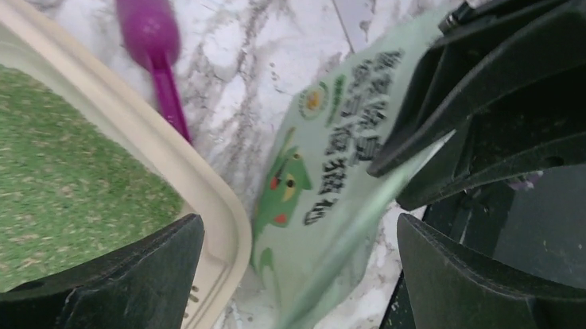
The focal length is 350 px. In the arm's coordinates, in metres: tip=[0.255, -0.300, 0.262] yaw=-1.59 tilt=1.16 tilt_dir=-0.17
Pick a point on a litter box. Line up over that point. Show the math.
Litter box: pixel (25, 29)
Spot straight below the gripper: (245, 246)
Offset right in the image ≈ -0.155 m
Offset up in the image ≈ 0.128 m
Image right, in the arm's axes = (cos(yaw), sin(yaw)) = (cos(-1.59), sin(-1.59)) = (-0.019, -1.000)
Image up, in the arm's axes = (-sin(yaw), cos(yaw)) = (1.000, -0.019)
Move = offset right · image right + offset up · image up = -0.155 · (-0.019, -1.000) + 0.128 · (1.000, -0.019) = (0.131, 0.153) m
Target = tip + move = (0.255, -0.300) + (0.131, 0.153) = (0.386, -0.147) m
Length of the move = √(0.131² + 0.153²) = 0.201 m
Lined up before moving (within 0.02 m)? 0.201 ≥ 0.02, so no
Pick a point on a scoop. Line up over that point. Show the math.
Scoop: pixel (149, 30)
Spot straight below the gripper: (245, 246)
Offset right in the image ≈ -0.105 m
Offset up in the image ≈ 0.218 m
Image right, in the arm's axes = (cos(yaw), sin(yaw)) = (cos(-1.59), sin(-1.59)) = (-0.019, -1.000)
Image up, in the arm's axes = (-sin(yaw), cos(yaw)) = (1.000, -0.019)
Move = offset right · image right + offset up · image up = -0.105 · (-0.019, -1.000) + 0.218 · (1.000, -0.019) = (0.220, 0.101) m
Target = tip + move = (0.255, -0.300) + (0.220, 0.101) = (0.475, -0.199) m
Length of the move = √(0.220² + 0.101²) = 0.242 m
Lined up before moving (within 0.02 m)? 0.242 ≥ 0.02, so no
